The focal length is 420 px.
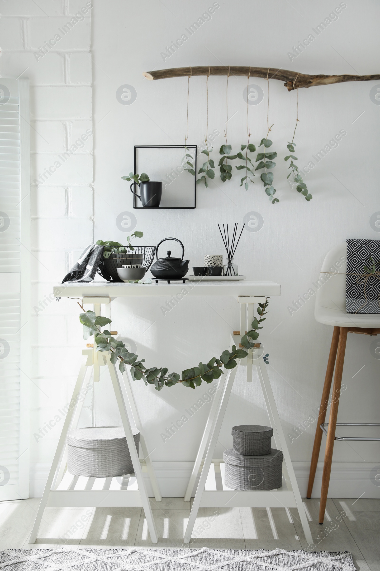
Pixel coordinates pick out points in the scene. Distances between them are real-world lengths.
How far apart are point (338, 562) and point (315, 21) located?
228 centimetres

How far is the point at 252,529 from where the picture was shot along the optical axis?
68.6 inches

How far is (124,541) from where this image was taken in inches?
65.2

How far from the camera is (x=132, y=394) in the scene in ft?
6.29

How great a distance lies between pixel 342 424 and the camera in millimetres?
1853

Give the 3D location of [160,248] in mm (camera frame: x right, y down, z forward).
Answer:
(-141, -178, 2004)

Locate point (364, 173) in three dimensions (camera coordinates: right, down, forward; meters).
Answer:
(0.83, -0.53, 2.01)

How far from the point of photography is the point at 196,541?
1659 millimetres

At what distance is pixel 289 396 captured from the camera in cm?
203

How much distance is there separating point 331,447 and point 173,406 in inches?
28.7

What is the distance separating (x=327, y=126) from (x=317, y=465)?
1610 mm

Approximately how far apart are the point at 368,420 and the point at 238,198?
4.05 feet

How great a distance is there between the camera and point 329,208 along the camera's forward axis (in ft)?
6.60

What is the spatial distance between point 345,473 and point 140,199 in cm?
162

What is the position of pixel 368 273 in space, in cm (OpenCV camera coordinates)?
(83, -6, 197)

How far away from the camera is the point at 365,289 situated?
1.96m

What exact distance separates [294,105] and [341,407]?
146 cm

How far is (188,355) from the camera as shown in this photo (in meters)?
2.03
